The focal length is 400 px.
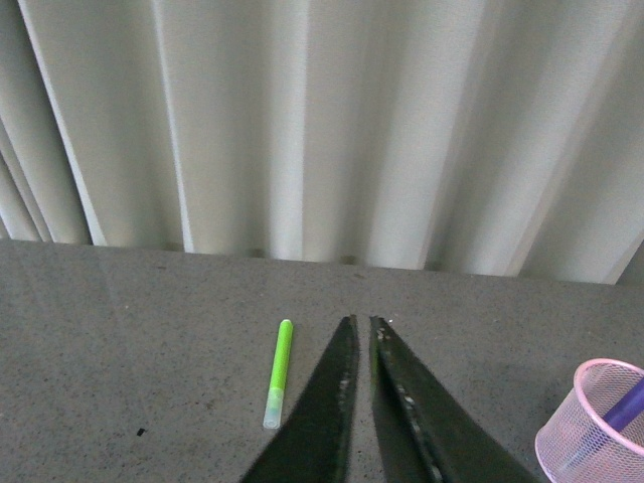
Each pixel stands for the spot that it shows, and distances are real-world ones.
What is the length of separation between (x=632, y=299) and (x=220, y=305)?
595mm

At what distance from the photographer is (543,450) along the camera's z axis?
36.6 centimetres

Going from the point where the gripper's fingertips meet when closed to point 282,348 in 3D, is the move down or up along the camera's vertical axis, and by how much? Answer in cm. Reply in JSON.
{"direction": "down", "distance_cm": 9.0}

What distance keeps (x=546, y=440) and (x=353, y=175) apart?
0.367m

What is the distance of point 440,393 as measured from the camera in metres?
0.072

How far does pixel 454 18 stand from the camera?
0.409 metres

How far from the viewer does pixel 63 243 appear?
598 mm

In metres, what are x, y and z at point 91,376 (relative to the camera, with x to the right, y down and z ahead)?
(-0.237, 0.133, 0.408)

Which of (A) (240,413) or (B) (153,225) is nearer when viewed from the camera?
(A) (240,413)

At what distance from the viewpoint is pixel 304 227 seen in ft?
1.849

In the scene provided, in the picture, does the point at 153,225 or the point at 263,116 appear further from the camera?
the point at 153,225

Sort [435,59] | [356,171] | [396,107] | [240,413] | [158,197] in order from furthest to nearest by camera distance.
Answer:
[158,197], [356,171], [396,107], [435,59], [240,413]

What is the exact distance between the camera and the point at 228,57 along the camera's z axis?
17.93 inches

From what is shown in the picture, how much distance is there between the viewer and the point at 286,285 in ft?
1.821

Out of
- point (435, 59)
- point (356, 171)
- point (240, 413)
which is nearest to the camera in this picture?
point (240, 413)

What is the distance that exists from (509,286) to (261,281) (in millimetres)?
365

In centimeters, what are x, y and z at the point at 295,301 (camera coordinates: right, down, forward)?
(-3.5, 7.1, 52.8)

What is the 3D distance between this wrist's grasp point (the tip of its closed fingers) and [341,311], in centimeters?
42.1

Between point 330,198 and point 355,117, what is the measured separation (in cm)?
11.4

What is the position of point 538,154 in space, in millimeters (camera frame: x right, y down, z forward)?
(269, -115, 494)

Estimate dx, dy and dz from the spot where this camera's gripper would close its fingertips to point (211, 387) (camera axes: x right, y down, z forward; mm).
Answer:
(-121, 121, 305)

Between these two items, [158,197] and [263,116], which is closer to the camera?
[263,116]

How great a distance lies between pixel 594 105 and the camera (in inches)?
19.05

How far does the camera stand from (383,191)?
55.6cm

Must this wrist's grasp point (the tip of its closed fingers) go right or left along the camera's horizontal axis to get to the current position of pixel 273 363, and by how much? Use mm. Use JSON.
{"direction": "left", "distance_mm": 62}

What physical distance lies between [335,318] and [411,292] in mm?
125

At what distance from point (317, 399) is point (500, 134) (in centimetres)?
53.7
